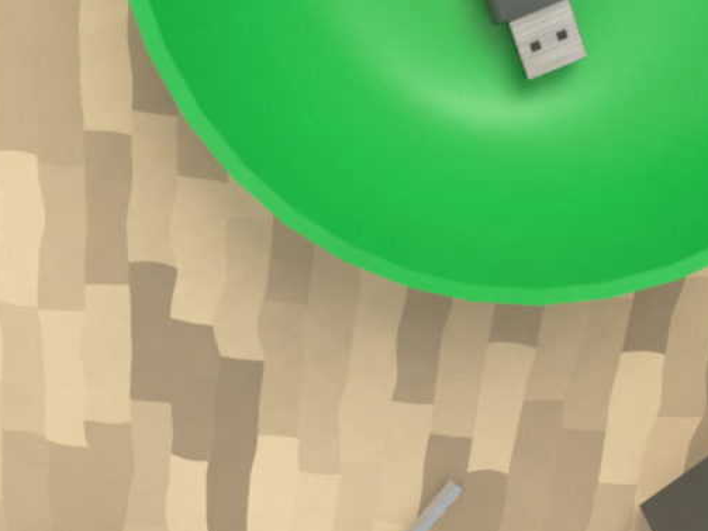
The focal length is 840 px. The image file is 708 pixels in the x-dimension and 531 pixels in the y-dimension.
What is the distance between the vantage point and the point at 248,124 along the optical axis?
0.483 feet

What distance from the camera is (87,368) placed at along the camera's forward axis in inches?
7.76

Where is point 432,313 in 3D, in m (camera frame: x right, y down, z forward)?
(0.018, 0.011, 0.190)

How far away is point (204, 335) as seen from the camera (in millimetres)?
194

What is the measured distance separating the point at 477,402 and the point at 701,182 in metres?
0.073

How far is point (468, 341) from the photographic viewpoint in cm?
19.2

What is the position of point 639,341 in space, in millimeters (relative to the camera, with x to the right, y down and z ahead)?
(65, 17, 191)

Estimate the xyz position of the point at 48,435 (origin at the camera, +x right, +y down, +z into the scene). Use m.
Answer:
(-0.074, 0.042, 0.203)

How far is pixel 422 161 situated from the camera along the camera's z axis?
0.541 feet

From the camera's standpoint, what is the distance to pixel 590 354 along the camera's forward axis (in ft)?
0.631

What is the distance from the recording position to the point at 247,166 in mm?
139

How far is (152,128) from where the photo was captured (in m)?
0.179

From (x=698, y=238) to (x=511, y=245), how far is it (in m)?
0.032

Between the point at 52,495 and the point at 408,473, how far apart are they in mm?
89

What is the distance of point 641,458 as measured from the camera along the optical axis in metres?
0.200
